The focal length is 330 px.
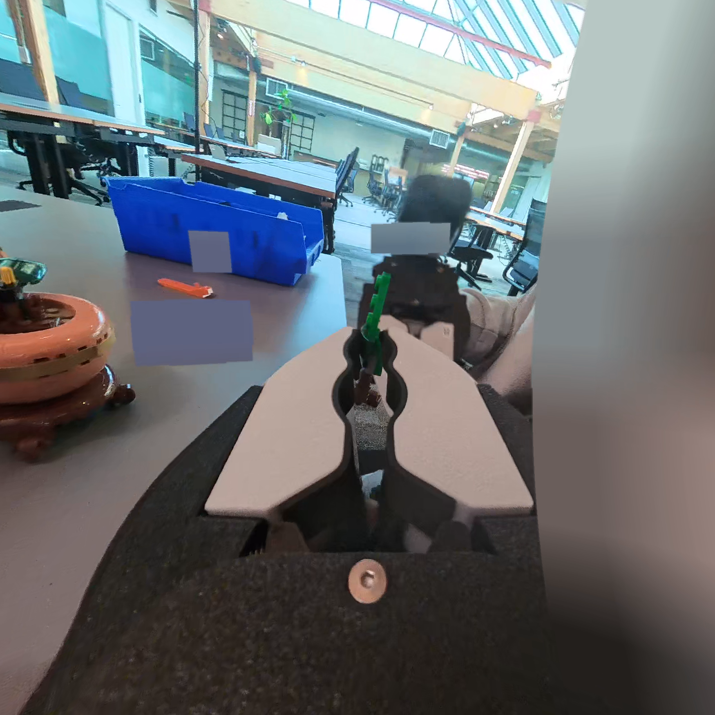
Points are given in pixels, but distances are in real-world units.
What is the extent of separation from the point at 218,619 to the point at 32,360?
198mm

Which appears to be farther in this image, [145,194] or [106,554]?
[145,194]

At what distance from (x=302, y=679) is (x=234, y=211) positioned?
52.9cm

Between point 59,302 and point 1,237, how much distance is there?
0.41 metres

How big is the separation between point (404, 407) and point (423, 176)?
177mm

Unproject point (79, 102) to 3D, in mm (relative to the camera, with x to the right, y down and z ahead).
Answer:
(-3168, -2931, 3838)

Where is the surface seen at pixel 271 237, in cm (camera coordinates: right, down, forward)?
(-12.8, -18.2, 49.6)

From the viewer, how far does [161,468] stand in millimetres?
211

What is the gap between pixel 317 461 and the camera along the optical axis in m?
0.07

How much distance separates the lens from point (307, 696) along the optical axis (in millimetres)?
40

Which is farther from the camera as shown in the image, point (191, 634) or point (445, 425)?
point (445, 425)

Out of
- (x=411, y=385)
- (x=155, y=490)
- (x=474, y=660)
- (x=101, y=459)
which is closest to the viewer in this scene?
(x=474, y=660)

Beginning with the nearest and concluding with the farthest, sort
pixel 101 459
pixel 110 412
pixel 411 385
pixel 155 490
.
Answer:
pixel 155 490
pixel 411 385
pixel 101 459
pixel 110 412

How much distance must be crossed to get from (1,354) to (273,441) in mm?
181

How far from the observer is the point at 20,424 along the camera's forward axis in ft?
0.62

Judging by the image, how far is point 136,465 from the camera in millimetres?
209

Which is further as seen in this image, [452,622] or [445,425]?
[445,425]

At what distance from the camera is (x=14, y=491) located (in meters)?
0.18

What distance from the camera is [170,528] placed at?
0.06 metres

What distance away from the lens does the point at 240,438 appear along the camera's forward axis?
0.264 feet

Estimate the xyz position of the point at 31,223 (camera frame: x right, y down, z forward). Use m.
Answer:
(-0.517, -0.215, 0.540)

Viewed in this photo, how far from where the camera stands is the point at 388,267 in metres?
0.28

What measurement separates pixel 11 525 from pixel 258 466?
183 millimetres
